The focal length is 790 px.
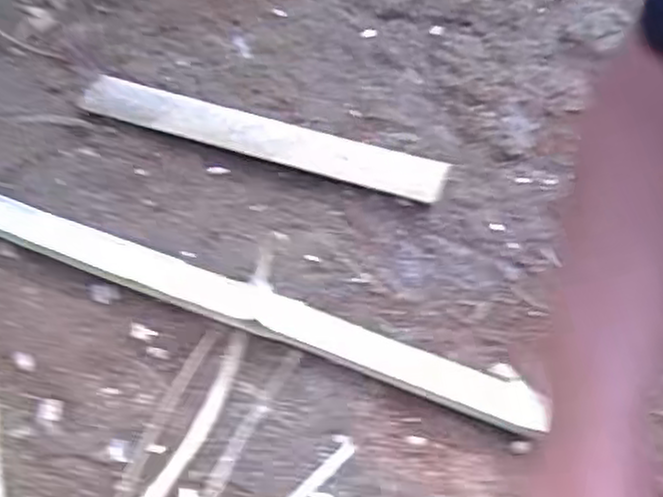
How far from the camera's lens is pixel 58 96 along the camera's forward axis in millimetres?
741

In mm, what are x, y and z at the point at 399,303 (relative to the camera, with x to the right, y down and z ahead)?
(53, 43, 617)

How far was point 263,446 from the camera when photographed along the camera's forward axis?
0.54 meters

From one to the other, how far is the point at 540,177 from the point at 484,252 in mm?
98

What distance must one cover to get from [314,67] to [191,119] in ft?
0.48

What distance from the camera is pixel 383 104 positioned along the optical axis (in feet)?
2.45

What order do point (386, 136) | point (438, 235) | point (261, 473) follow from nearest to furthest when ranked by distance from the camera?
point (261, 473)
point (438, 235)
point (386, 136)

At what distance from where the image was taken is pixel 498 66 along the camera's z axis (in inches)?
30.14

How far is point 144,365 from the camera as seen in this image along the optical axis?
583mm

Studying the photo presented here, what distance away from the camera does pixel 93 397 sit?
1.854 feet

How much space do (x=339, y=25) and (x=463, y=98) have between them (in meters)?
0.16

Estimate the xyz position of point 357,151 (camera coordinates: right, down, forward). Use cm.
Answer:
(2.3, -8.5, 69.1)

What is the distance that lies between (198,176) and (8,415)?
0.25 m

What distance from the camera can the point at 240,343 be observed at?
0.59 m

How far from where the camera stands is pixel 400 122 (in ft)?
2.40

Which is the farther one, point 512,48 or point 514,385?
point 512,48

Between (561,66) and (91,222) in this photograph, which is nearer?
(91,222)

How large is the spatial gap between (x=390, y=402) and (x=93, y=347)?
8.70 inches

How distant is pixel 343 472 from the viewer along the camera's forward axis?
20.71 inches

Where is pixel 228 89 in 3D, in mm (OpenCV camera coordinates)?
(-99, -153, 761)

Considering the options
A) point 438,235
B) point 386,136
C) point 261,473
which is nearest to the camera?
point 261,473

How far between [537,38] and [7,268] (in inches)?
21.17

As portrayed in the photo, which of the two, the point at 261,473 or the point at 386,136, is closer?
the point at 261,473
